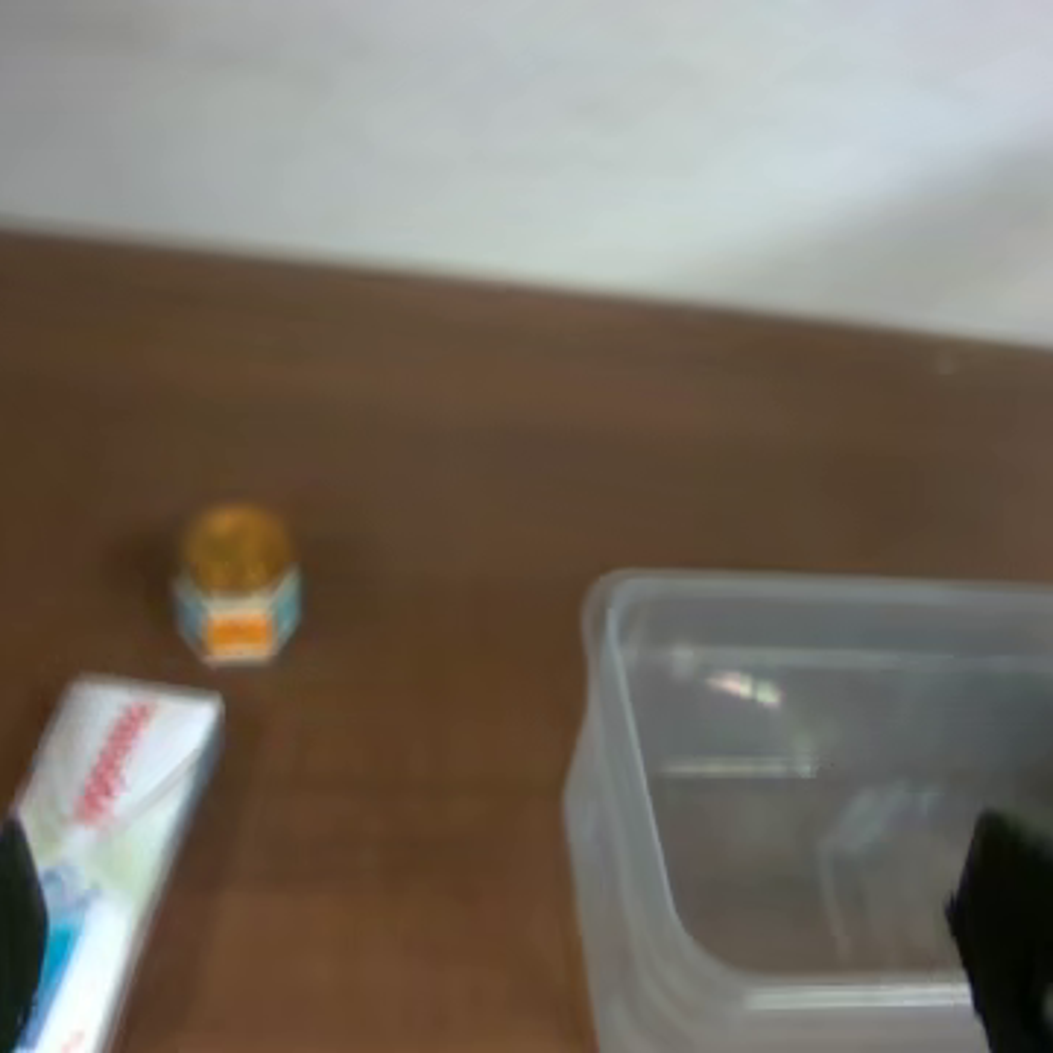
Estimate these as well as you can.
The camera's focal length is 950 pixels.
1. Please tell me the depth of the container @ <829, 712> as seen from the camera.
approximately 34.5 centimetres
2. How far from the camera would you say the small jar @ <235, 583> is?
approximately 34.1 centimetres
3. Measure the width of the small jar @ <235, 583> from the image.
approximately 4.3 centimetres
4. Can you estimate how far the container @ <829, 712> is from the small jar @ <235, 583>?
approximately 22.0 centimetres
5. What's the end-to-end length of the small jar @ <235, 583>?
approximately 6.0 centimetres
